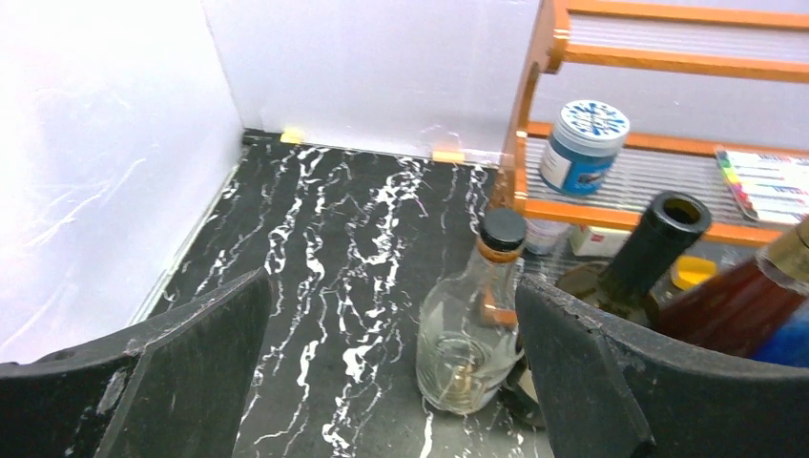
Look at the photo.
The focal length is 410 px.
What is the 3D position of the dark bottle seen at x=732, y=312 relative to the camera, given as x, y, z in centimetres with axes x right, y down, z forward?
21.0, 5.0, 25.5
